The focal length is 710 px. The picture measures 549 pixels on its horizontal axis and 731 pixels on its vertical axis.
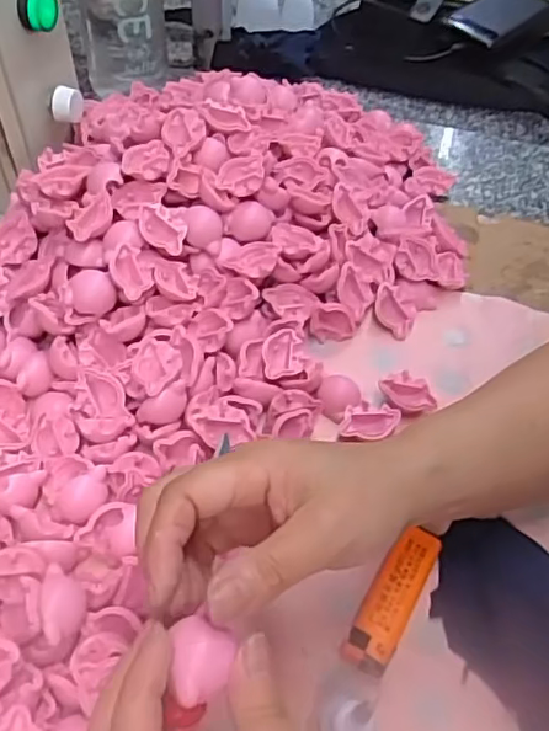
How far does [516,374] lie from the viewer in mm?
381

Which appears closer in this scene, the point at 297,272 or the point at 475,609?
the point at 475,609

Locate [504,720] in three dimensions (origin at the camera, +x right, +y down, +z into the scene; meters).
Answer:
(0.107, 0.166, 0.336)

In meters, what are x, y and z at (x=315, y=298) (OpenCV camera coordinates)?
(0.027, -0.045, 0.469)

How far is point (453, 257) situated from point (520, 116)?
0.722ft

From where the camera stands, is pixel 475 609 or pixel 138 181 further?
pixel 138 181

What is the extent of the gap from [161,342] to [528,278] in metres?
0.276

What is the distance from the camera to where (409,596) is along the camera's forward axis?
1.177 feet

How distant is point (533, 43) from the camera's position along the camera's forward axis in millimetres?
695

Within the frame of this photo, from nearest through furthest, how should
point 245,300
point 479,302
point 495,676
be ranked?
point 495,676 → point 245,300 → point 479,302

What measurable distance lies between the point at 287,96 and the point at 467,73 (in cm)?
23.0

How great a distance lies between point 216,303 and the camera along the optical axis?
0.436 meters

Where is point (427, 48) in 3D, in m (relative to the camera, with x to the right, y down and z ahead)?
(0.148, -0.306, 0.673)

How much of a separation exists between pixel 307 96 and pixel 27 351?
1.044 feet

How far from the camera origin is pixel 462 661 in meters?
0.348

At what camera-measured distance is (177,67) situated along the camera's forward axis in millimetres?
683

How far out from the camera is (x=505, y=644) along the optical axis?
14.01 inches

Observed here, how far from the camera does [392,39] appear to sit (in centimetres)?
67.8

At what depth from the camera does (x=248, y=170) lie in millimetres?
462

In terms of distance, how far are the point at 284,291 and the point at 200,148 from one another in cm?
10.8

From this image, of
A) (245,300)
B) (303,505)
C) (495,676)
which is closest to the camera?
(303,505)

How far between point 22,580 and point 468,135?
51.4cm
